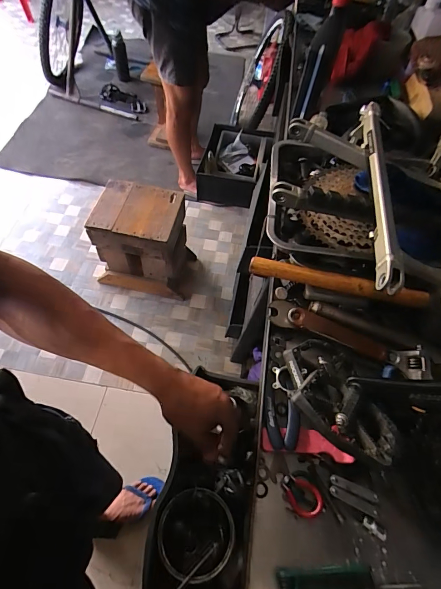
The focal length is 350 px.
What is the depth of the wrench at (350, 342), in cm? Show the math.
Edge pixels: (270, 304), (429, 367)
Actual span across the view: about 25.9 cm
Span in the image = sqrt((429 - 270)^2 + (367 - 304)^2) = 171 px
Distance from the camera = focal length * actual span / span in the image = 350 * 25.9 / 171 = 53.0 cm
